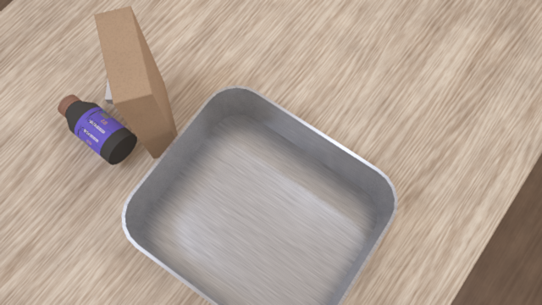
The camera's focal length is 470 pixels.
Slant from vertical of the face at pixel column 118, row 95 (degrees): 90
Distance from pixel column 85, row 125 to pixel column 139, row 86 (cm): 16.3
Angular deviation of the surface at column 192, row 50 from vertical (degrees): 90
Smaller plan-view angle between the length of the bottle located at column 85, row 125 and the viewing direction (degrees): 54
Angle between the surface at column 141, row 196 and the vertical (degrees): 0
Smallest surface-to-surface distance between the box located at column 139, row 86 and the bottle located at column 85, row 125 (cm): 1.1
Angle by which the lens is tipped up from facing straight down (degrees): 18
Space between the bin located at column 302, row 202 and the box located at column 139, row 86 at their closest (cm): 1.2
